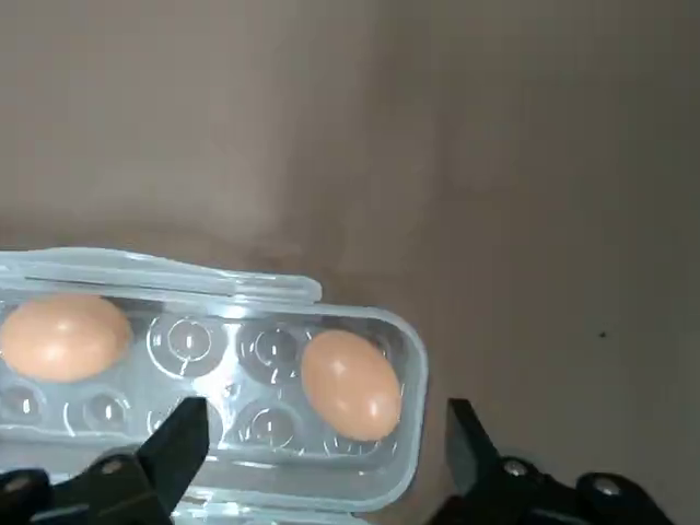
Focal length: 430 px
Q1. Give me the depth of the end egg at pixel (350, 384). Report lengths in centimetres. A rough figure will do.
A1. Depth: 19 centimetres.

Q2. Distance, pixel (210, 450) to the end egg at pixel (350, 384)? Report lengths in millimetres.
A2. About 98 millimetres apart.

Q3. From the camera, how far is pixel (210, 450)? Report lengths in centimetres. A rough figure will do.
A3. Estimated at 23 centimetres.

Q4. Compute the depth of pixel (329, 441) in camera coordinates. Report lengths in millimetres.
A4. 228 millimetres from the camera.

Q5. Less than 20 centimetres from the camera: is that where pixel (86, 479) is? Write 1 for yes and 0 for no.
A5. 1

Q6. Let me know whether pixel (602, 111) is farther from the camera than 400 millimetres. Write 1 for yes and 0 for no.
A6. 0

